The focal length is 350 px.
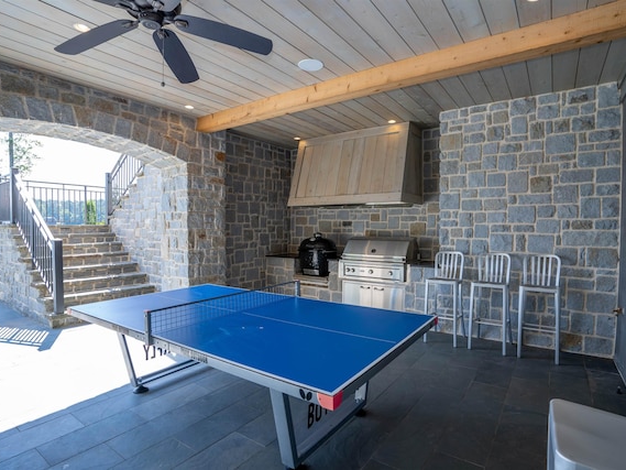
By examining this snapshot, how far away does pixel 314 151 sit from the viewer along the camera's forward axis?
5340mm

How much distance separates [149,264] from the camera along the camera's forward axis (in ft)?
19.3

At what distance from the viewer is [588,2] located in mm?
2141

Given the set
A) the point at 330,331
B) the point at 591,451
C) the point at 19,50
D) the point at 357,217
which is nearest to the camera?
the point at 591,451

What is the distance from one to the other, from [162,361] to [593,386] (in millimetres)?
3693

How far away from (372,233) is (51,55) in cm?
423

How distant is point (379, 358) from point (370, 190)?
10.9 feet

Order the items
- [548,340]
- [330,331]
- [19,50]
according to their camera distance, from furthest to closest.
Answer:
[548,340] > [19,50] > [330,331]

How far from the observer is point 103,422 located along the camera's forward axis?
2.31 m

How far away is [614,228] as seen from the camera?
10.7 feet

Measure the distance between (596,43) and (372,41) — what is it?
153 centimetres

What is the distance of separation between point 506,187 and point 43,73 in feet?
15.5

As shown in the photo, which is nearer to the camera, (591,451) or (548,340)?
(591,451)

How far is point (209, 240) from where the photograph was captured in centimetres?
475

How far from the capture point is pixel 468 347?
3642 millimetres

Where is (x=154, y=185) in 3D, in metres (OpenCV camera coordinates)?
(-2.60, -0.81, 5.77)

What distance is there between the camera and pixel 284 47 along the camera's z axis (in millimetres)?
2714

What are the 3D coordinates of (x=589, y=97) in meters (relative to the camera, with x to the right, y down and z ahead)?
(2.67, -1.33, 3.33)

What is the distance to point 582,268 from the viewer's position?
3406 mm

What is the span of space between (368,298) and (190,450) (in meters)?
3.13

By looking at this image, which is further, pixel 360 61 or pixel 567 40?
pixel 360 61

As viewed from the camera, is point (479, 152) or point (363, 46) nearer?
point (363, 46)

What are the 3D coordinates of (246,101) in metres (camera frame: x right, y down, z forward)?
(-0.75, -1.52, 4.00)
